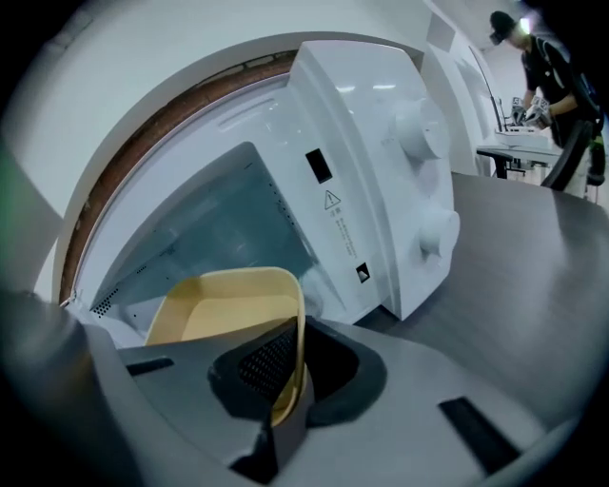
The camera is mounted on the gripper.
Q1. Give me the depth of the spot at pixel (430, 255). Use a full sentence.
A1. The camera sees the spot at pixel (430, 255) at a depth of 107 millimetres.

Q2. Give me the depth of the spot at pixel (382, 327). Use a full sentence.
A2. The camera sees the spot at pixel (382, 327) at a depth of 148 millimetres.

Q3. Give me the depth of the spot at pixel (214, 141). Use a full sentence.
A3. The camera sees the spot at pixel (214, 141) at a depth of 64 millimetres.

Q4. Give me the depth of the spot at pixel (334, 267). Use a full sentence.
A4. The camera sees the spot at pixel (334, 267) at a depth of 124 millimetres.

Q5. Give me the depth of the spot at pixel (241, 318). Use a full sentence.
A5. The camera sees the spot at pixel (241, 318) at a depth of 140 millimetres.

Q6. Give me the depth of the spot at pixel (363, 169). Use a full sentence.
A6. The camera sees the spot at pixel (363, 169) at a depth of 81 millimetres.

